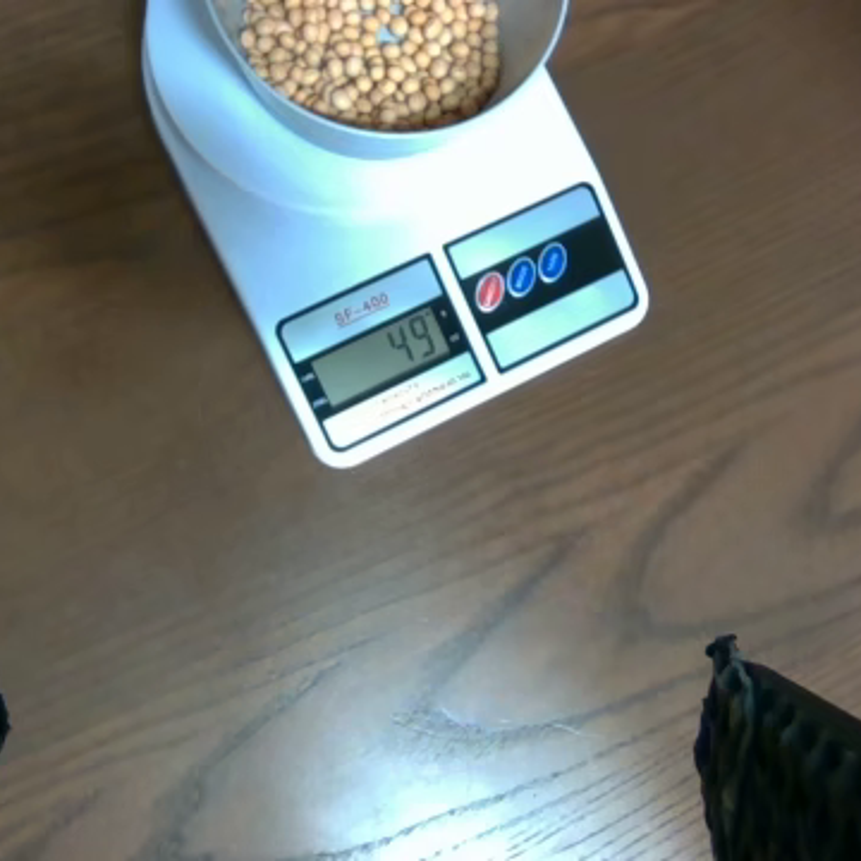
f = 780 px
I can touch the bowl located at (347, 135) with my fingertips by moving 0.3 cm to the left, 4.8 cm up and 18.9 cm forward.
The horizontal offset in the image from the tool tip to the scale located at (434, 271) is 2.9 cm to the right.
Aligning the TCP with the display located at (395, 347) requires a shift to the right.
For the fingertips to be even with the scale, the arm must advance 23.0 cm.
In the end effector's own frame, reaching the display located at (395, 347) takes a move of 1.4 cm to the right, 3.3 cm down and 21.6 cm forward.
